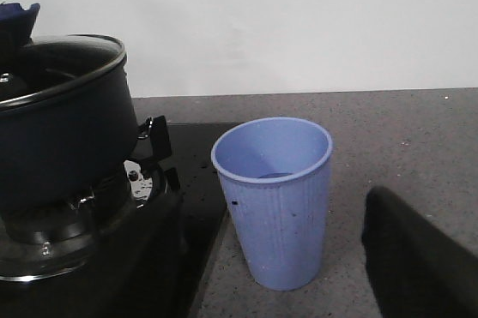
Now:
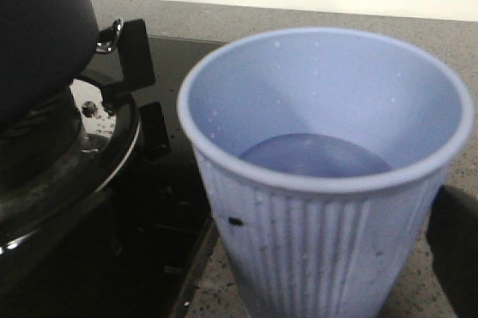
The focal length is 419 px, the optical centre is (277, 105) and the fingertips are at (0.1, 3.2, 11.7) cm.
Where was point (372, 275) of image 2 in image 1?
[295, 228]
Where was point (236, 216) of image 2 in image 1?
[235, 200]
